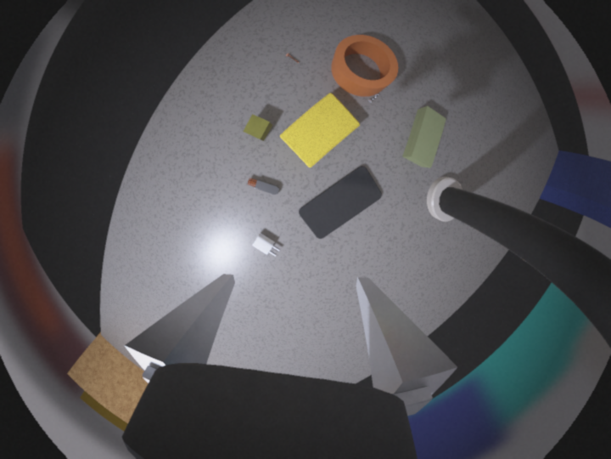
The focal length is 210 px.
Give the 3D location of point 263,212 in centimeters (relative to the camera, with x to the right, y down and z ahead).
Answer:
(-7.5, -3.1, 36.3)

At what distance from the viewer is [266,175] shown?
0.341 metres

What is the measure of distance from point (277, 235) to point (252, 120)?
0.677 feet

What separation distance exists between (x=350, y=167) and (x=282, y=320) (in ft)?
1.202

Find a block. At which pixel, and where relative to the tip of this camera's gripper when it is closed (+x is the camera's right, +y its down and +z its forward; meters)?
(258, 127), offset (-0.066, -0.187, 0.168)

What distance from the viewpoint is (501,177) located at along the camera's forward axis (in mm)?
334

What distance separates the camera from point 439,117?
0.271 m

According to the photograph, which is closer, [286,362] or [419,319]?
[419,319]

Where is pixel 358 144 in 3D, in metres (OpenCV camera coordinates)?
(0.091, -0.147, 0.324)

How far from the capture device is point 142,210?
1.168 ft

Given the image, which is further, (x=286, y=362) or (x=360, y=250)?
(x=286, y=362)

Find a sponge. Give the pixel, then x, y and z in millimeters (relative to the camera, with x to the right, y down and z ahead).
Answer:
(320, 129), at (23, -152, 287)

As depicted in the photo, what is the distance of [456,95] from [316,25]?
1.027 feet

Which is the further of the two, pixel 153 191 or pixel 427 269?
pixel 427 269

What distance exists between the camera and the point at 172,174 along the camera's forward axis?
33.4 centimetres

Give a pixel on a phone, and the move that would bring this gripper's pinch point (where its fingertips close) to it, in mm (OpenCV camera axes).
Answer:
(340, 202), offset (68, -77, 233)

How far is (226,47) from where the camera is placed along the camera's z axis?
0.255 meters

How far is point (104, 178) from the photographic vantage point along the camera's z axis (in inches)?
44.60

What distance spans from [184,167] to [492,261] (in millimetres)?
800

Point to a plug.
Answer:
[265, 244]

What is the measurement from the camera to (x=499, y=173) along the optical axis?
1.086 ft
